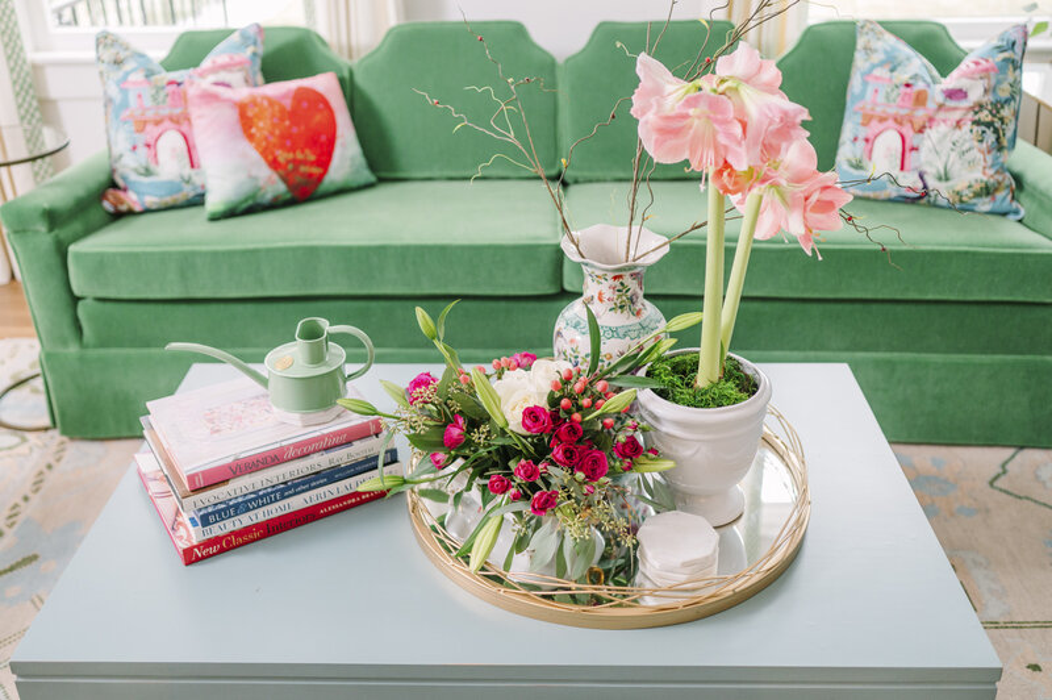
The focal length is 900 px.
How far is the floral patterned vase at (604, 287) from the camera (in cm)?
131.4
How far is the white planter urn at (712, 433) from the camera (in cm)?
121.0
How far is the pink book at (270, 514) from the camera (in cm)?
131.9
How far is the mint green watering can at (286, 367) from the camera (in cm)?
135.7
